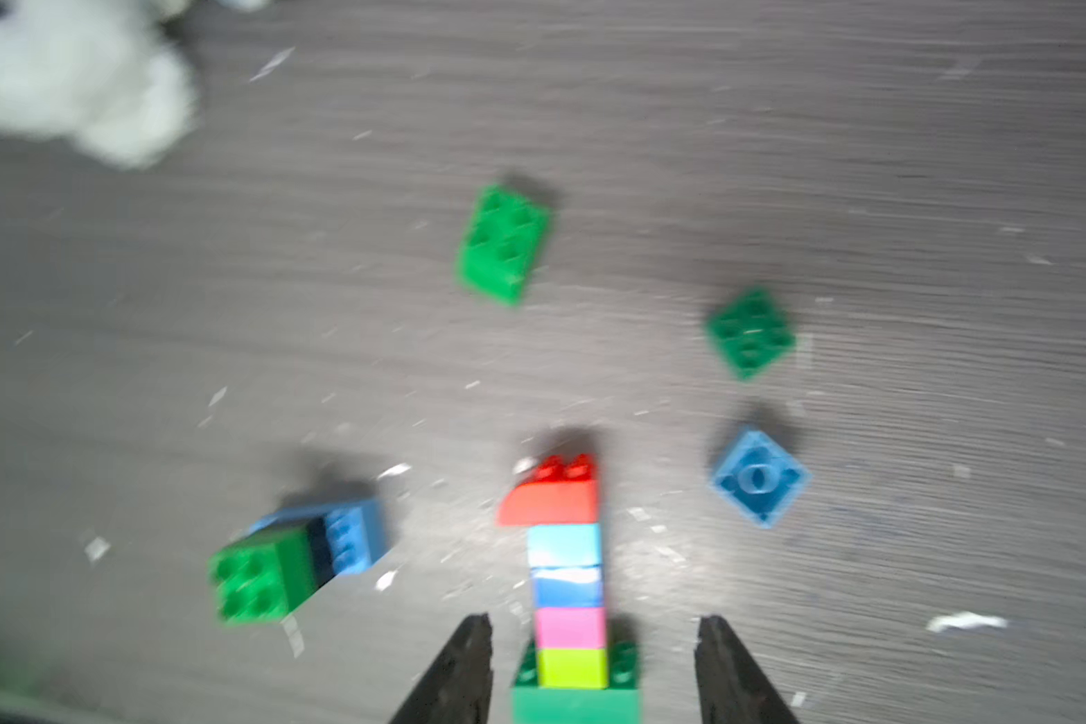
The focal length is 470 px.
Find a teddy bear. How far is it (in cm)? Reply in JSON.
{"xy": [74, 69], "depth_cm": 20.9}
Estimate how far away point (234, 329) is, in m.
0.267
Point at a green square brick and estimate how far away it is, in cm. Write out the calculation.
Position in the image: (509, 225)
Endpoints: (483, 292), (520, 195)
Apparent span = sqrt((520 - 483)**2 + (292 - 195)**2) = 104 px
Real span ~ 4.8 cm
Depth = focal length * real span / apparent span = 470 * 4.8 / 104 = 21.7 cm
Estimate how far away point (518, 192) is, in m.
0.241
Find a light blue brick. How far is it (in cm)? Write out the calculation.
Position in the image: (762, 476)
Endpoints: (736, 505), (783, 449)
Apparent span = sqrt((783 - 736)**2 + (505 - 449)**2) = 73 px
Real span ~ 3.3 cm
Depth = focal length * real span / apparent span = 470 * 3.3 / 73 = 21.2 cm
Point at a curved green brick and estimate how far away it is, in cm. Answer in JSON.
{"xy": [263, 580], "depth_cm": 21.2}
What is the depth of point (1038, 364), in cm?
21.8
